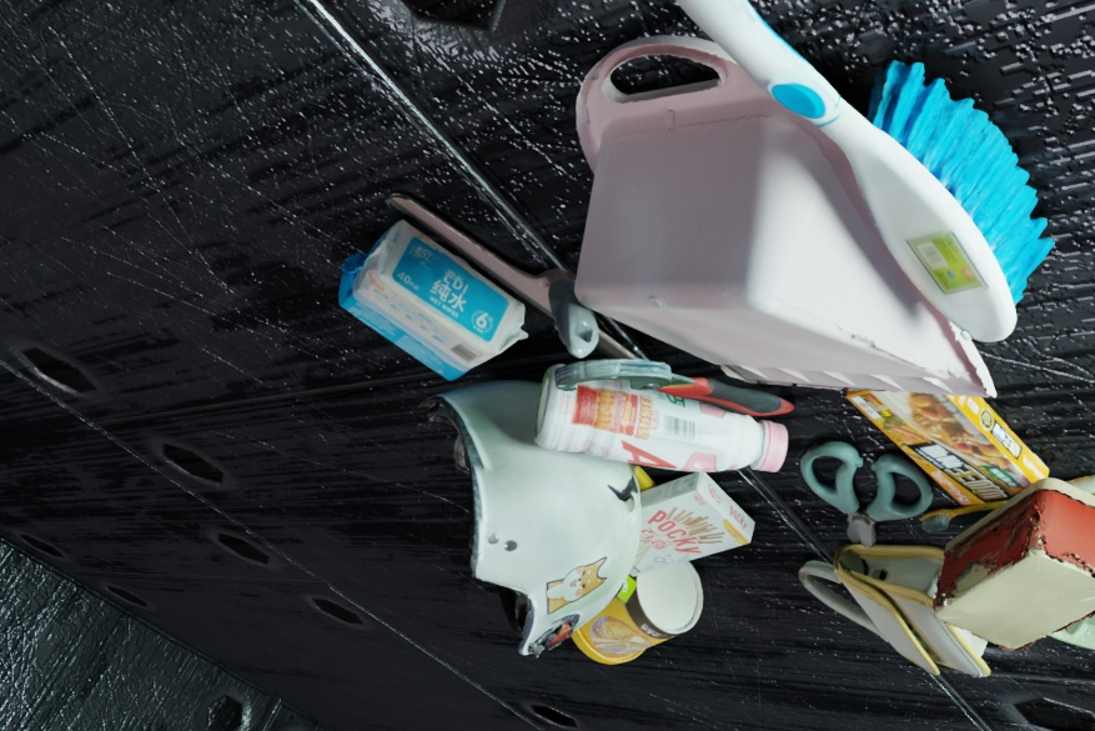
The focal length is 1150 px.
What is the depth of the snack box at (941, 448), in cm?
84.2
